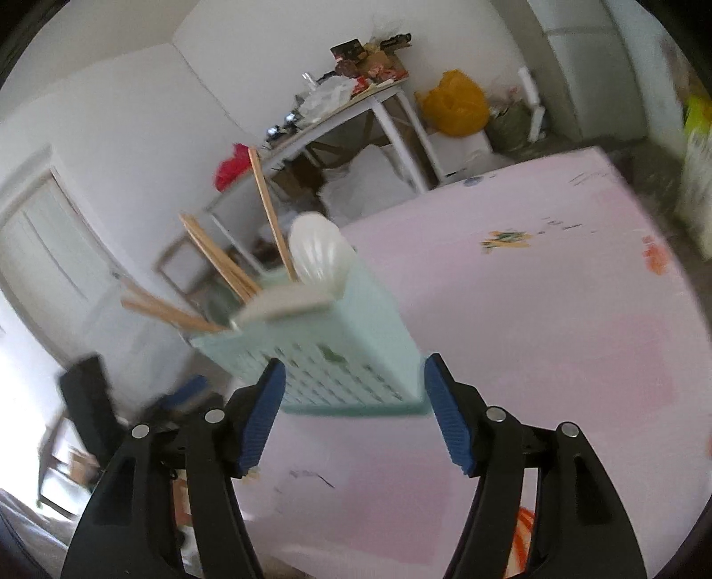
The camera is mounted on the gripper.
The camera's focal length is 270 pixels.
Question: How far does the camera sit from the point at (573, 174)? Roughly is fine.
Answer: Estimated at 0.3 m.

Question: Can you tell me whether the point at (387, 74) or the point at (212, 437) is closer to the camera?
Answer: The point at (212, 437) is closer to the camera.

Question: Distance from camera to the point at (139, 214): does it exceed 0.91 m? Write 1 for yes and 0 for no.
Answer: 1

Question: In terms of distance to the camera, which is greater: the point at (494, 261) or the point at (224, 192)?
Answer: Looks like the point at (224, 192).

